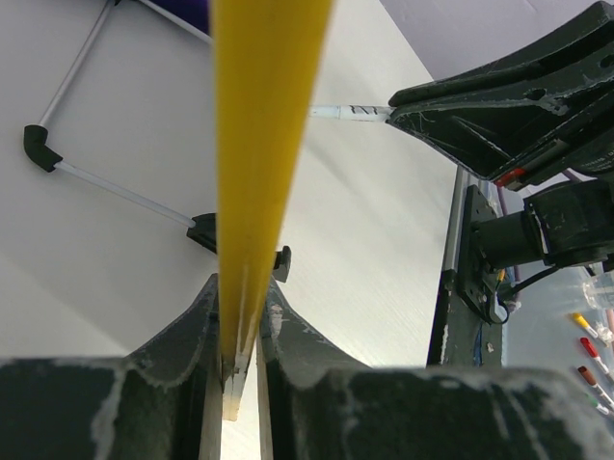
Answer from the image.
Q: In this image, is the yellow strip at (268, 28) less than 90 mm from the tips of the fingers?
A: No
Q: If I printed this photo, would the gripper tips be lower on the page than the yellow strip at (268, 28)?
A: Yes
